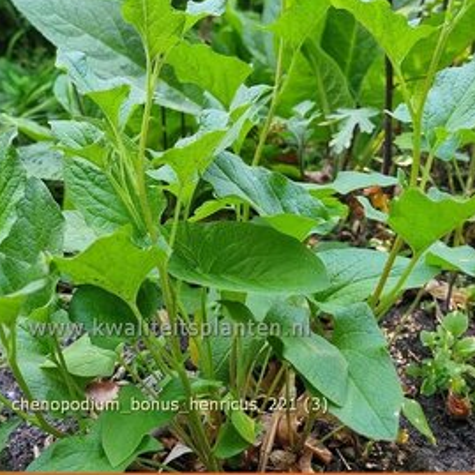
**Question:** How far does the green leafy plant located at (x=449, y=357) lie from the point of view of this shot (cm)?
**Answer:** approx. 108.1 cm

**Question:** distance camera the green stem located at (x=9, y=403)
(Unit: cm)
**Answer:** approx. 94.8 cm

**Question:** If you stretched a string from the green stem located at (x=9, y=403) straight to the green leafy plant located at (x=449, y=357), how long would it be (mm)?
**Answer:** approx. 325 mm

